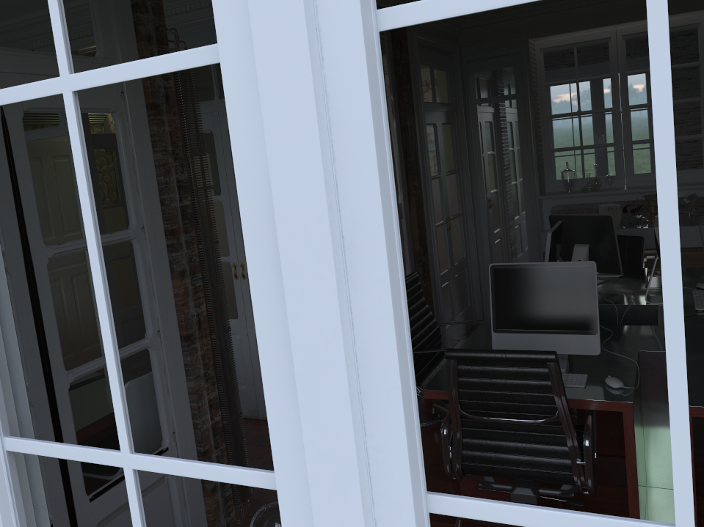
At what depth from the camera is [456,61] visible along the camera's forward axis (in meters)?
6.02

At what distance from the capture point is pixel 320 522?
0.79 meters

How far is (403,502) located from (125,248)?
1.98 m

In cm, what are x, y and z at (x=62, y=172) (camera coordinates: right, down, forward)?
(-99, -31, 223)

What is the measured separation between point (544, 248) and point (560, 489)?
372 cm

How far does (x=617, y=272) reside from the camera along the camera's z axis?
4360 millimetres

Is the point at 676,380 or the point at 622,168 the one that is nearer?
the point at 676,380

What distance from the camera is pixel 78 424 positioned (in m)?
2.28

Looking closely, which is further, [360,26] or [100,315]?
[100,315]

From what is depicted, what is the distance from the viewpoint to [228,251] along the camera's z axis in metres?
4.54

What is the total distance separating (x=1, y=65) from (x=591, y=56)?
5350 millimetres

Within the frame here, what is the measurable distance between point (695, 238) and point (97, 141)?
5083 mm

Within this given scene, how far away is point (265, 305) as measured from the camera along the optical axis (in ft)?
2.57

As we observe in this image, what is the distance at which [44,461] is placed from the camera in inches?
84.5

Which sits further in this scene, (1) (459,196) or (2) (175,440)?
(1) (459,196)

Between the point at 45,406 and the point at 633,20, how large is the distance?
5.39 meters

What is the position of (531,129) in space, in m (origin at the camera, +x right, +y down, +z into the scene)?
(1.67, -1.25, 5.99)

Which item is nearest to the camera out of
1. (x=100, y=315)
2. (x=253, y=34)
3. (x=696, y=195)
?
(x=253, y=34)

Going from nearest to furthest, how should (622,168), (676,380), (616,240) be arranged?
(676,380)
(616,240)
(622,168)

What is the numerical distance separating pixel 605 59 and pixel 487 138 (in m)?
1.62

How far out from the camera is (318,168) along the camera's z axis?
2.29 ft

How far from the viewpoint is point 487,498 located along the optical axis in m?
3.32

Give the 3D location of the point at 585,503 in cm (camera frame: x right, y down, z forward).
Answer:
(114, 117, 322)
